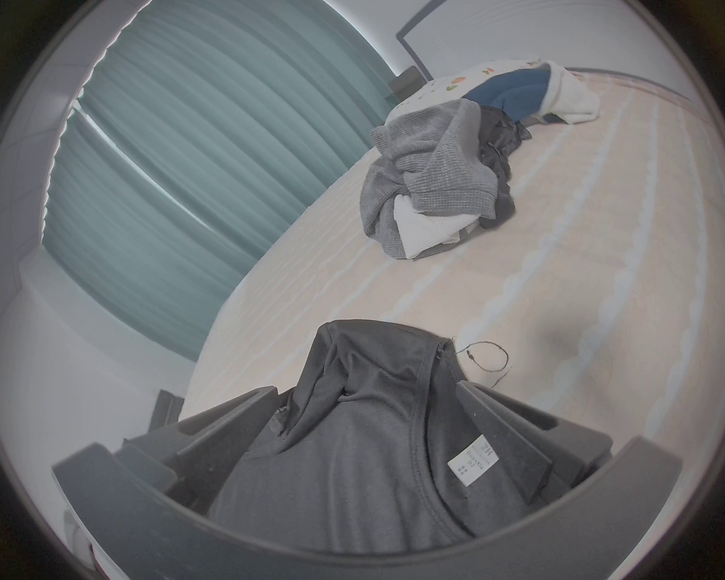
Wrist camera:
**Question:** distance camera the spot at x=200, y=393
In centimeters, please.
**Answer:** 55.2 cm

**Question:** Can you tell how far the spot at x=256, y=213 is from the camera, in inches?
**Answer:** 48.0 in

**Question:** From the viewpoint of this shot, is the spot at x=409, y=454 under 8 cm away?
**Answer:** nope

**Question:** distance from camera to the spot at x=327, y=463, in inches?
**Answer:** 5.7 in

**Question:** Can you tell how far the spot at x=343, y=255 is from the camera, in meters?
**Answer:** 0.372 m

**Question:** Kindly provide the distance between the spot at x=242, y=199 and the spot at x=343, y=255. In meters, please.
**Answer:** 1.228 m

